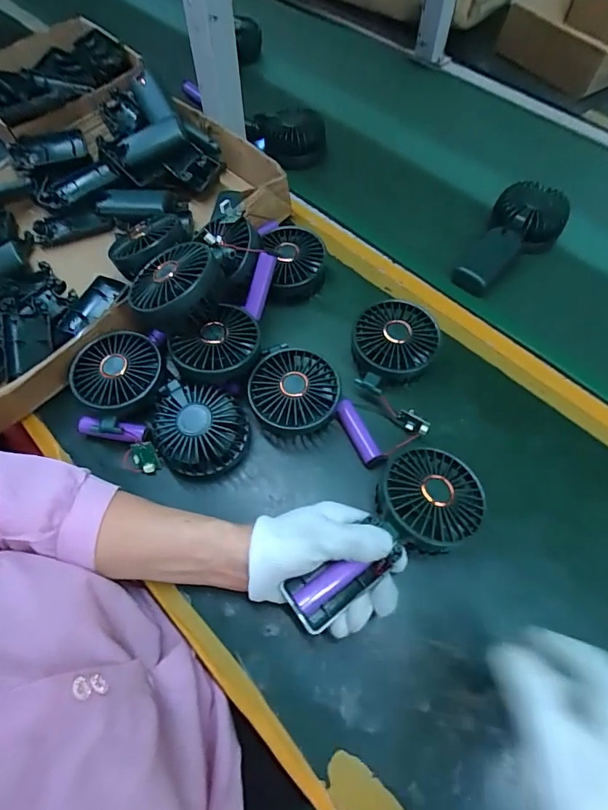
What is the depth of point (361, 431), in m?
0.414
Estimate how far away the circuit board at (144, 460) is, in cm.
41.5
